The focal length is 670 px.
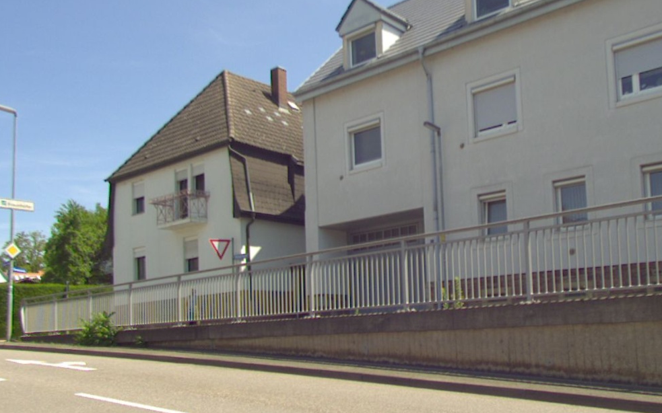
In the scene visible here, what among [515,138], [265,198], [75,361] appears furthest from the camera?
[265,198]

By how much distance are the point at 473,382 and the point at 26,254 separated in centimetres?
2007

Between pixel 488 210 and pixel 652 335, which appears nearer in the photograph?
pixel 652 335

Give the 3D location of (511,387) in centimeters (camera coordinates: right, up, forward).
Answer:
(246, -238, 880)

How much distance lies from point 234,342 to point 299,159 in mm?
13451

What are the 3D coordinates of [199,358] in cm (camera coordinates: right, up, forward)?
(-281, -319, 1446)

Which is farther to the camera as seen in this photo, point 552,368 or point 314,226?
point 314,226

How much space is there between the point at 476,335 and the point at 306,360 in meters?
3.90

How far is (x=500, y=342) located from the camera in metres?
10.2

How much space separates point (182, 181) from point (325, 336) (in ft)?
53.5

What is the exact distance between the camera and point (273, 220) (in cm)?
2581

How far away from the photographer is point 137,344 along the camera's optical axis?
1784cm

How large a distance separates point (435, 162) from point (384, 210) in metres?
2.23

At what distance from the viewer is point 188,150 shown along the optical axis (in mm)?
27334

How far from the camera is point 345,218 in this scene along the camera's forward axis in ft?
70.2

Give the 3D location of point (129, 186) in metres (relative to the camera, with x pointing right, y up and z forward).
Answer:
(-8.71, 0.77, 30.27)

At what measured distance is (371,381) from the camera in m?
10.6

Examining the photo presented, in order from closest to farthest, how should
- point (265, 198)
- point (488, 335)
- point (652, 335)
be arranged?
point (652, 335), point (488, 335), point (265, 198)

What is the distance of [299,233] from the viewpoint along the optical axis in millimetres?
26984

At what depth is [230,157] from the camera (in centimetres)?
2527

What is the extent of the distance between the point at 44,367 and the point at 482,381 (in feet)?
32.5

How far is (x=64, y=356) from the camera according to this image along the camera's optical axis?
59.4ft

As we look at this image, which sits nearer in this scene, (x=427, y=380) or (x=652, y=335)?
(x=652, y=335)
